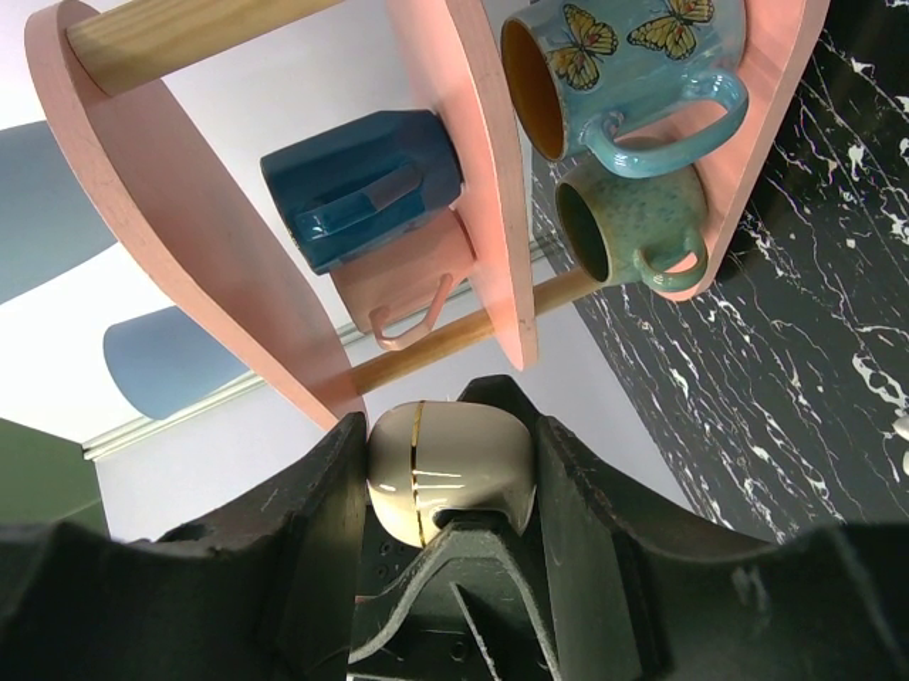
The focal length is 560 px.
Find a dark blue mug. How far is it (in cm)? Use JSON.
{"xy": [367, 180], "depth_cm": 32.7}
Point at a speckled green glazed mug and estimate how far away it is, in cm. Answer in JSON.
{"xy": [632, 230], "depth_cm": 39.1}
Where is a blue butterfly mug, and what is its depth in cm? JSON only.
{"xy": [598, 70], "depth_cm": 28.5}
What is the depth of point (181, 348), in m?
0.426
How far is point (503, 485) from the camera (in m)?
0.131
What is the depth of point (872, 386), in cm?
37.0
